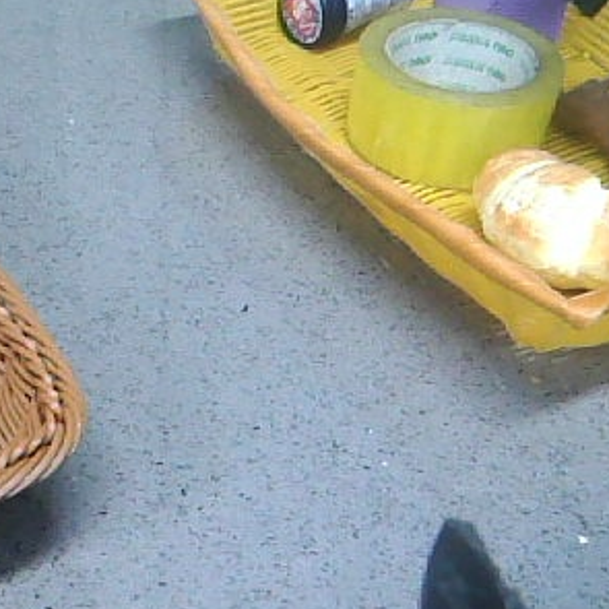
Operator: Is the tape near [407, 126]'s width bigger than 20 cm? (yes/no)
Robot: no
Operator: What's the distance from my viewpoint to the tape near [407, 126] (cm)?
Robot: 52.9
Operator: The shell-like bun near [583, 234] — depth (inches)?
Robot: 17.6
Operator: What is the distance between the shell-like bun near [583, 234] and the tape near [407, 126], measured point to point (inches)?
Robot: 4.9
